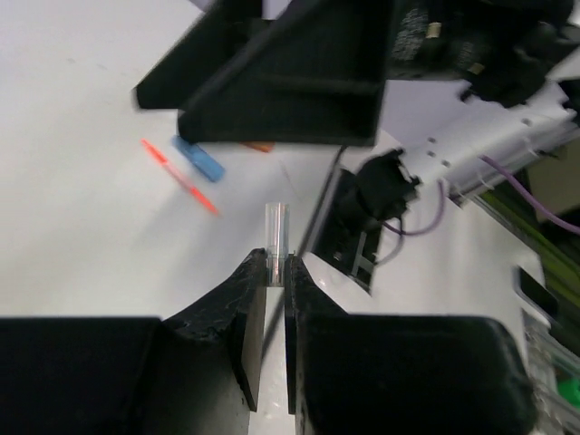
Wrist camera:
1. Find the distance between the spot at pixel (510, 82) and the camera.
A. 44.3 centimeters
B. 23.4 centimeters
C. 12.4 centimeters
B.
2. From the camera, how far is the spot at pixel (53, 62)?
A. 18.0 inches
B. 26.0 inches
A.
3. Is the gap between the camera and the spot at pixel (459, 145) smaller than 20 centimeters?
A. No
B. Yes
A.
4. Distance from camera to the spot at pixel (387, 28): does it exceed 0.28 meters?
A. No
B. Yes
A.
